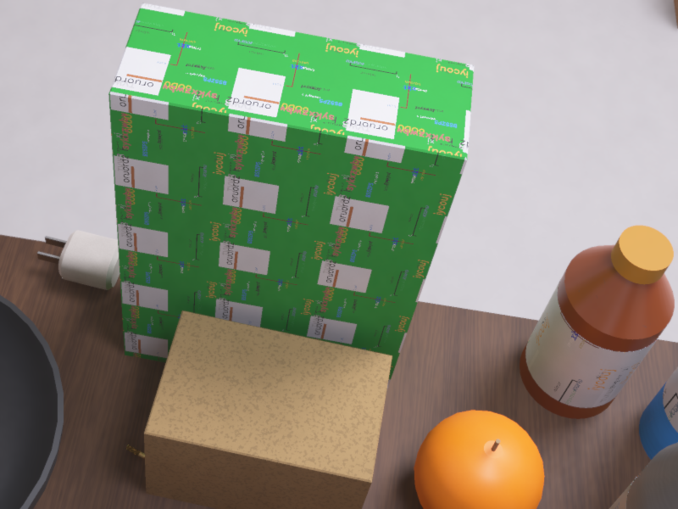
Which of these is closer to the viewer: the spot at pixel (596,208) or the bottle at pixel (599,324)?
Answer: the bottle at pixel (599,324)
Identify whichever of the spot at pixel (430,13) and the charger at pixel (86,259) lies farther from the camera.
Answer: the spot at pixel (430,13)
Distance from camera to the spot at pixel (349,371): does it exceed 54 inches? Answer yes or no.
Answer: no
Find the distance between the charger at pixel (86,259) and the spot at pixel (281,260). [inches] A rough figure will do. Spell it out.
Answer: seven inches
